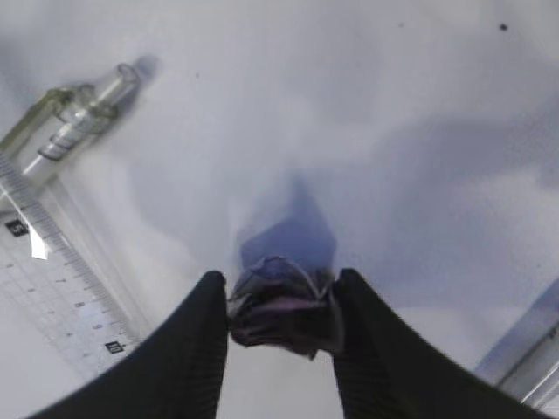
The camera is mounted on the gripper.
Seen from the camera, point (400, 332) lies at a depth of 0.085 m.
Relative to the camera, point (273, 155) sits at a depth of 0.112 m.
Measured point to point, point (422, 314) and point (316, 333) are 0.043 m apart.
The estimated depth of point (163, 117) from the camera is 0.111 m.
